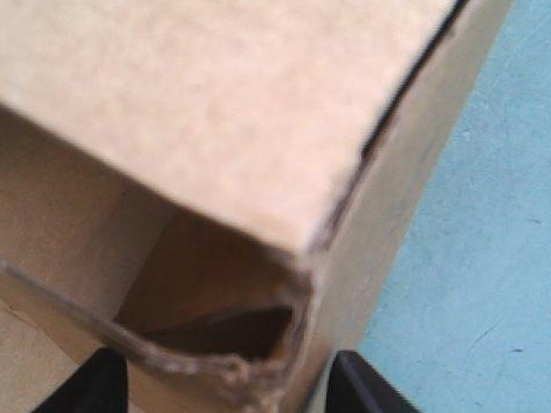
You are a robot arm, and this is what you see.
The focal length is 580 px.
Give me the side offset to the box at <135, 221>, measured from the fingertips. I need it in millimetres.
Left by 43 mm.
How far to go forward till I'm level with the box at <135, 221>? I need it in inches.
6 in.
